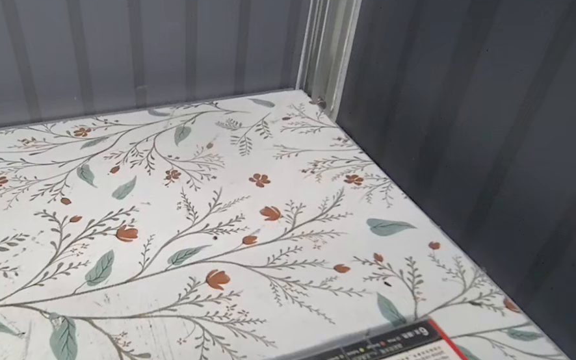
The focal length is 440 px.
Which is closer to where the photo was taken from, the point at (151,283) or the point at (179,16)?
The point at (151,283)

What's the z-distance of the point at (456,101) from the camera?
Approximately 37.6 cm

For the point at (528,36) and the point at (310,340), whose distance to the camera is larger?
The point at (528,36)

What's the distance to the point at (384,125) from the camera position?
Approximately 45.2 cm

Along the viewing direction, how far away is the point at (570,323)?
Approximately 31.0 cm

For the log: distance between the point at (151,283) and the point at (179,16)?
Approximately 28.0 cm

